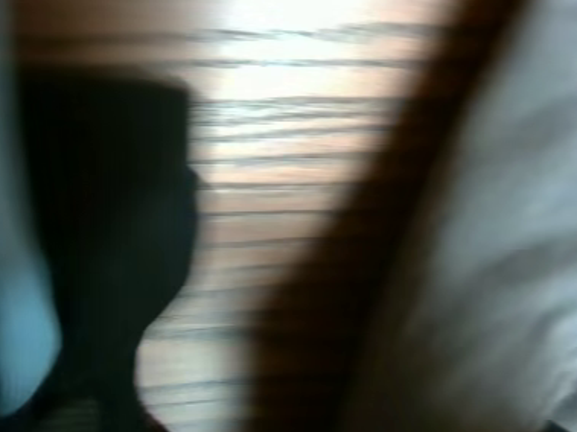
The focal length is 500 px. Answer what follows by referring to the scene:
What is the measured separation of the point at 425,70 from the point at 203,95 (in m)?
0.042

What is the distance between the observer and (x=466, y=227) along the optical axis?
0.321ft

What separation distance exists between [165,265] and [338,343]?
42 millimetres

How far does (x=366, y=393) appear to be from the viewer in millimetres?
105

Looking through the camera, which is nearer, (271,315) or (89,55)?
(89,55)

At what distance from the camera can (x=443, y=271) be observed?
9.8 cm

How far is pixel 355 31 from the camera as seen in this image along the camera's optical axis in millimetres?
87

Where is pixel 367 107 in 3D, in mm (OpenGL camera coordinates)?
(15, 20, -92)

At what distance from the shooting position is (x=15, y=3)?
73mm

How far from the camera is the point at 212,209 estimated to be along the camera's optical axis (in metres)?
0.090

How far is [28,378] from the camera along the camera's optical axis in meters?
0.090

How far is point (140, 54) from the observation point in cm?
7.9

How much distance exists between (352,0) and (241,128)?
29 mm

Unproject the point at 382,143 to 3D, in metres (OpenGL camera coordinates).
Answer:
(0.018, 0.014, -0.095)

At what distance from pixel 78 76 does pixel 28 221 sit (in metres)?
0.026

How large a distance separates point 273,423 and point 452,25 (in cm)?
9.1

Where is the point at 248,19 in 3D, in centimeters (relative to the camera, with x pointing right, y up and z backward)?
(-0.6, 3.2, -8.2)

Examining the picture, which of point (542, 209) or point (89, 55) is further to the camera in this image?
point (542, 209)

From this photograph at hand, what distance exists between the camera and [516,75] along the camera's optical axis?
9.5 cm

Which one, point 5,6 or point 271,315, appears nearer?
point 5,6

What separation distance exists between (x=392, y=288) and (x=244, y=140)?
0.044 meters
